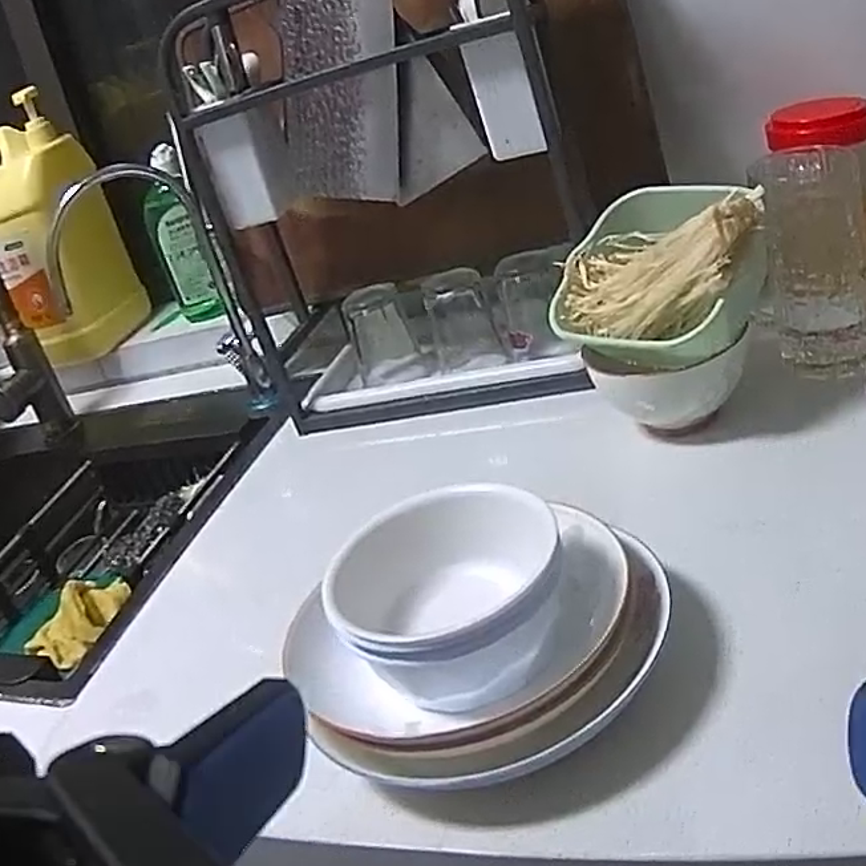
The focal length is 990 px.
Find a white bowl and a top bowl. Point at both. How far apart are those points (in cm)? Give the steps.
White bowl: at (678, 400), depth ≈ 63.5 cm
Top bowl: at (448, 567), depth ≈ 51.8 cm
Gap in the image plane ≈ 16.4 cm
Depth gap = 63.5 - 51.8 = 11.7 cm
Total distance = √(gap in the image plane² + depth gap²) = √(16.4² + 11.7²) = 20.1 cm
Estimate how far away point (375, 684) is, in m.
0.49
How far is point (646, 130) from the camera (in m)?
0.75
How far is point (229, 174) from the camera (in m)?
0.71
